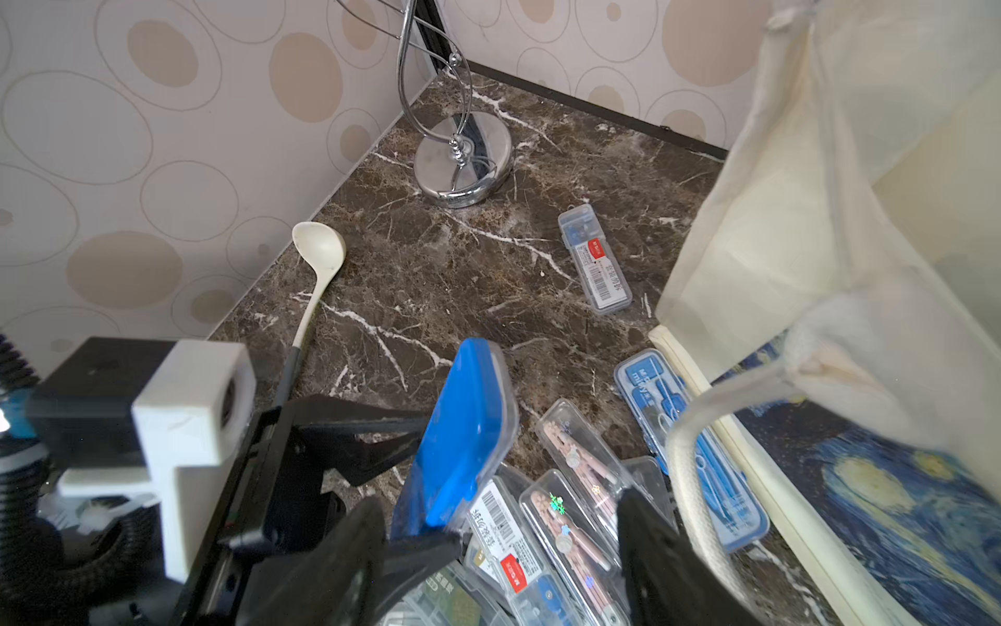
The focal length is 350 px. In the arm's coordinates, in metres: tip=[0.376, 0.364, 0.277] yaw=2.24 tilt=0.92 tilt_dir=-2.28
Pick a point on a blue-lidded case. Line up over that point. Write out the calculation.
Blue-lidded case: at (471, 433)
Spot straight below the gripper: (565, 492)
Offset right in the image: about -0.017 m
Offset up in the image: about 0.021 m
Image right, in the arm's axes = (cos(yaw), sin(yaw)) = (cos(2.24), sin(2.24)) = (-0.620, 0.784)
Image up, in the arm's axes = (-sin(yaw), cos(yaw)) = (-0.784, -0.620)
Move = offset right * image right + offset up * image up = -0.017 * (-0.620, 0.784) + 0.021 * (-0.784, -0.620) = (-0.006, -0.026) m
Goal = tip + move = (0.376, 0.364) + (-0.006, -0.026) = (0.370, 0.338) m
Length of the move = sqrt((-0.006)^2 + (-0.026)^2) = 0.027 m
Lined up already (within 0.02 m)? 0.027 >= 0.02, so no
